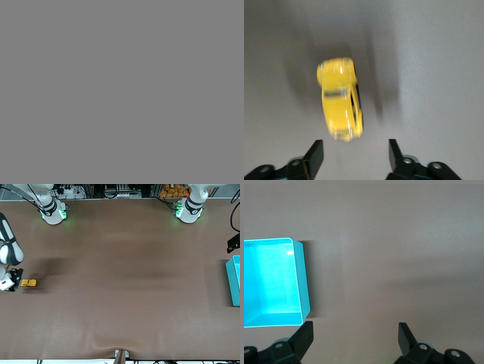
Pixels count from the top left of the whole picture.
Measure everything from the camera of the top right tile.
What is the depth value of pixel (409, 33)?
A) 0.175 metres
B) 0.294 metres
A) 0.175 metres
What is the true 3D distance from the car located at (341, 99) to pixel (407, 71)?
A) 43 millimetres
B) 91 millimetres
B) 91 millimetres
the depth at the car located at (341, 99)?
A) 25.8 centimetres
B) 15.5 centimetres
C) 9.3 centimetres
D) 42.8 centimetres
B) 15.5 centimetres
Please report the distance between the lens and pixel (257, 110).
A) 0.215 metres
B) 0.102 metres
A) 0.215 metres
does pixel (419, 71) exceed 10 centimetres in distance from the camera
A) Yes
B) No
A) Yes
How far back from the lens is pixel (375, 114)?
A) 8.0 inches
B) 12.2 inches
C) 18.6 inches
A) 8.0 inches
